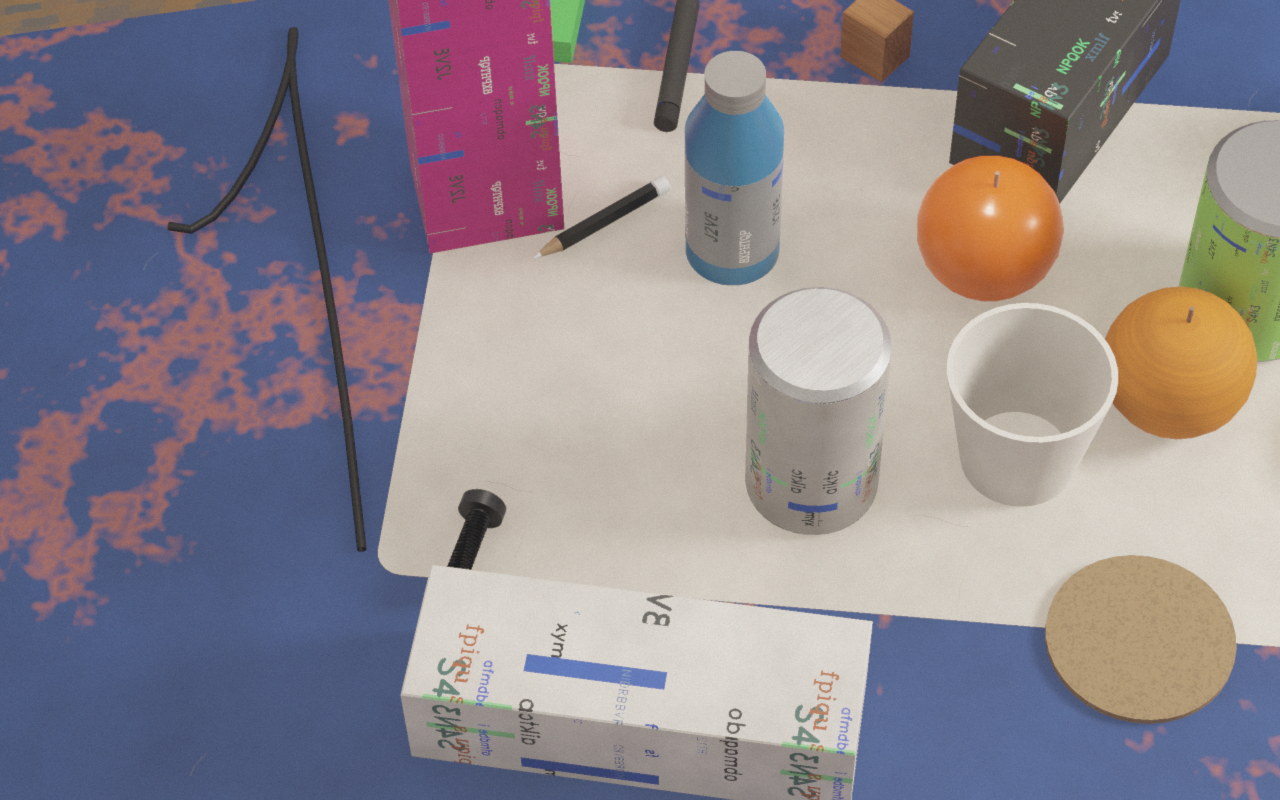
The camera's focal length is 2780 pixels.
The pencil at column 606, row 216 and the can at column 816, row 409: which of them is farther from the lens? The pencil.
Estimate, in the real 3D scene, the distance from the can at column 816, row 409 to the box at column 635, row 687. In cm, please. About 15 cm.
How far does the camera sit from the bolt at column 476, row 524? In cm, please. About 135 cm.
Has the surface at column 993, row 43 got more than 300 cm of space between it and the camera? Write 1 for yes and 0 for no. 0
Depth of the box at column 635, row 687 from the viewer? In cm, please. About 125 cm.
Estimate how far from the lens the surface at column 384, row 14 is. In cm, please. About 156 cm.
